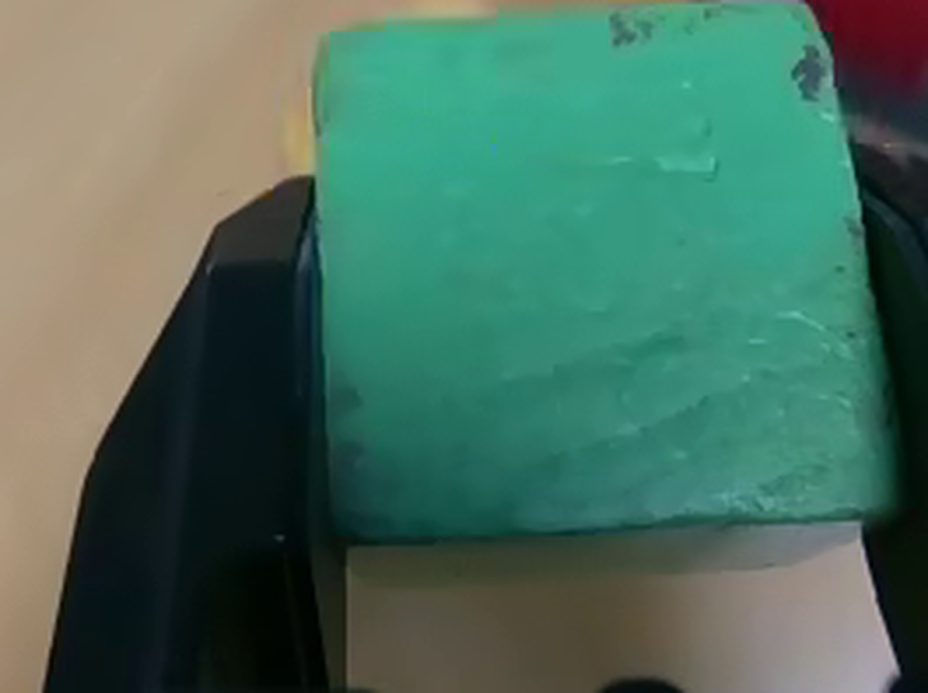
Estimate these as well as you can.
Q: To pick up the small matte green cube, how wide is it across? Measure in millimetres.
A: 42
